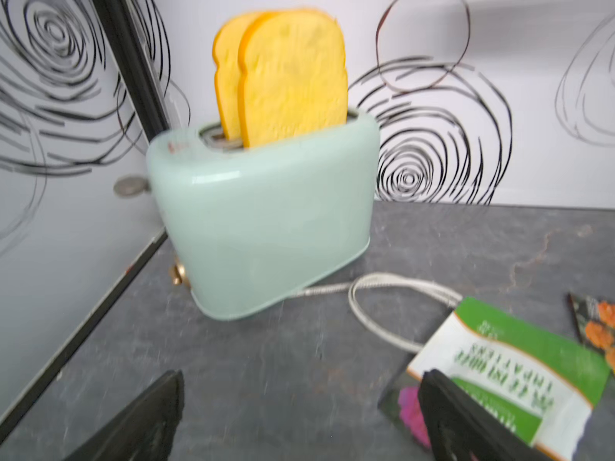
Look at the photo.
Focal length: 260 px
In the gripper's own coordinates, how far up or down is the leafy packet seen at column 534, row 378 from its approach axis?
down: 3.8 in
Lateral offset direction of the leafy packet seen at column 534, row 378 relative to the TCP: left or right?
right
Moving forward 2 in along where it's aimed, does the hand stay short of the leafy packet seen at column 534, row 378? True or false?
true
